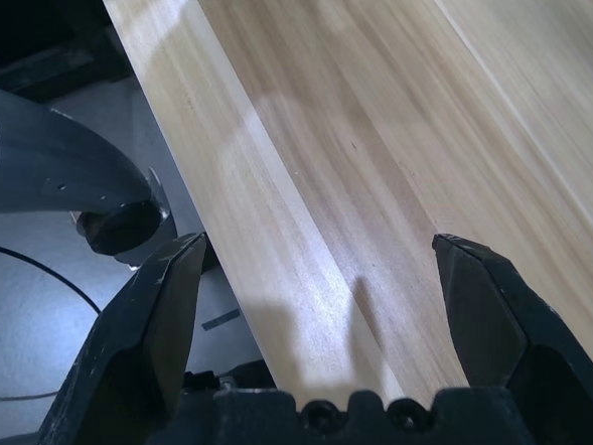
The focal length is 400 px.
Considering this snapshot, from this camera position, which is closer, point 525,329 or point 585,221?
point 525,329

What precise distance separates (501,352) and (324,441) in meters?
0.052

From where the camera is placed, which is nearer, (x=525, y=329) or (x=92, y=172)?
(x=525, y=329)

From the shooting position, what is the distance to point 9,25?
0.814 meters

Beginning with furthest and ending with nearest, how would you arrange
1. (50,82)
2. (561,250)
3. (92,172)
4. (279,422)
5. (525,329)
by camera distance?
1. (50,82)
2. (92,172)
3. (561,250)
4. (525,329)
5. (279,422)

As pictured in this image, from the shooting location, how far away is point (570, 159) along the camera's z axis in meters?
0.221

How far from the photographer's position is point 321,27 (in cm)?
24.2

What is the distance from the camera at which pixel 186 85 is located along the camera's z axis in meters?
0.226

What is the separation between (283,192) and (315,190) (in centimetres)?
1.7

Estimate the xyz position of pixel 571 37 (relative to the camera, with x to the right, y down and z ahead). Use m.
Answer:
(0.168, -0.113, 0.245)

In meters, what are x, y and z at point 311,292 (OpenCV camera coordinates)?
(0.007, 0.034, 0.197)

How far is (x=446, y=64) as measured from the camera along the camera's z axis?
0.238 m

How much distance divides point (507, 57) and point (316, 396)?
22.2cm

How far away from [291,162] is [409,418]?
168 millimetres

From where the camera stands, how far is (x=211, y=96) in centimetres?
22.5

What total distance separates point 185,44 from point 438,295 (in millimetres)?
200

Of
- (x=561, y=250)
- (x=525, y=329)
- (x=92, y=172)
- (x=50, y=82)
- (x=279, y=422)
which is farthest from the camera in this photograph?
(x=50, y=82)

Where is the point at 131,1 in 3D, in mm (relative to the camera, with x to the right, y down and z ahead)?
(-101, -136, 240)

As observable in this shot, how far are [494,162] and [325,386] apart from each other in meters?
0.149

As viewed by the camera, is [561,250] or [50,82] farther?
[50,82]

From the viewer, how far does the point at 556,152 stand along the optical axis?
222 mm

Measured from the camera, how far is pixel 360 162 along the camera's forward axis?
21.7 centimetres

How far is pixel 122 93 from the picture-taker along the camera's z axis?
0.867m
